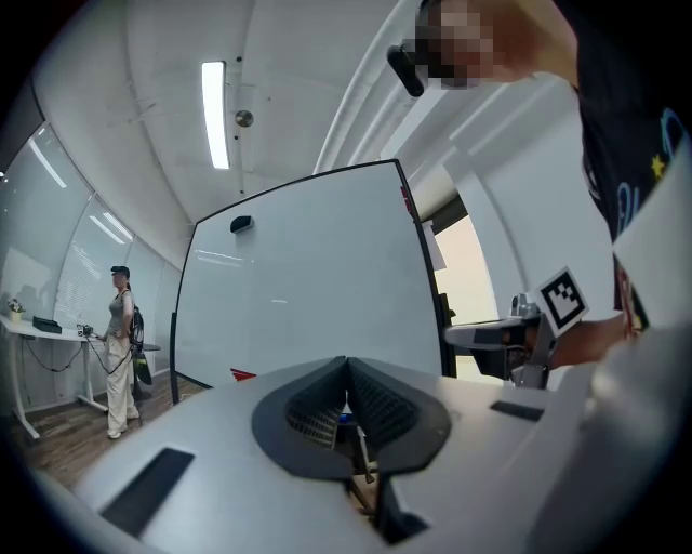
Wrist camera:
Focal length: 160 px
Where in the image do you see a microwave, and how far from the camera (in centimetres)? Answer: The camera can't see the microwave from here.
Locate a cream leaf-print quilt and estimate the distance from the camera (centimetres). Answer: I can't find the cream leaf-print quilt in this picture.
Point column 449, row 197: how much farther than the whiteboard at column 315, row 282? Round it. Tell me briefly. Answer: by 36 centimeters
